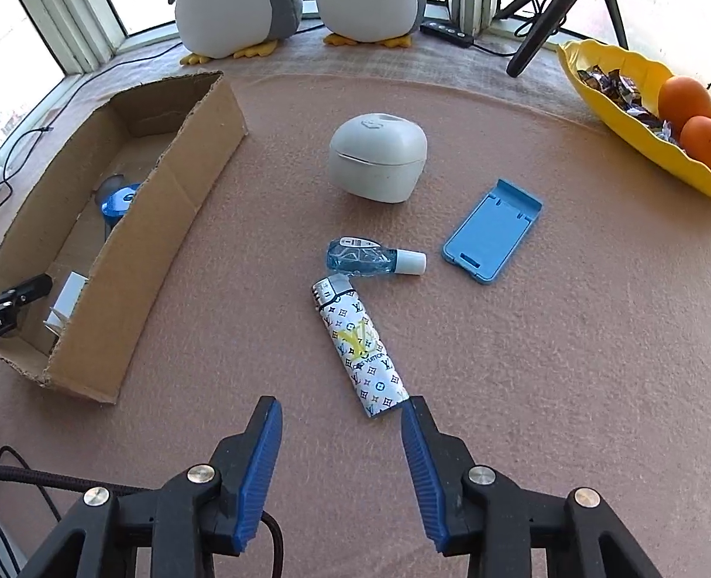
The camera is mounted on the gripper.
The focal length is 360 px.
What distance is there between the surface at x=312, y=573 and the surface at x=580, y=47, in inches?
Roughly 19.4 in
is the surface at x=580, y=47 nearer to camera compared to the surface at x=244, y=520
No
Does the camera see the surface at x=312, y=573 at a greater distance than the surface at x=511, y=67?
No
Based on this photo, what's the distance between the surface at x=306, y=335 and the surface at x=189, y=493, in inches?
Roughly 5.4 in
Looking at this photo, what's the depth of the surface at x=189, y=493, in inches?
Roughly 2.5 in
